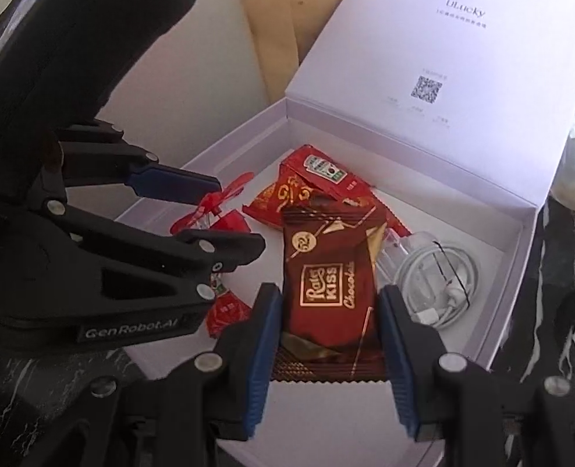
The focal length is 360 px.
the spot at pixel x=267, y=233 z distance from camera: 10.7 inches.
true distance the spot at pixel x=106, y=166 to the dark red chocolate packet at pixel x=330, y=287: 4.6 inches.
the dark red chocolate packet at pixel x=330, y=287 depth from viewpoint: 4.9 inches.
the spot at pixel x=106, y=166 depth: 6.0 inches.
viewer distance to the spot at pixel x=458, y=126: 8.9 inches.
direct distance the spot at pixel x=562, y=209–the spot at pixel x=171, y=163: 14.4 inches.
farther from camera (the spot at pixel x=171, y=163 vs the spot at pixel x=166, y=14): The spot at pixel x=171, y=163.
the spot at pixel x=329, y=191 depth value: 10.8 inches.
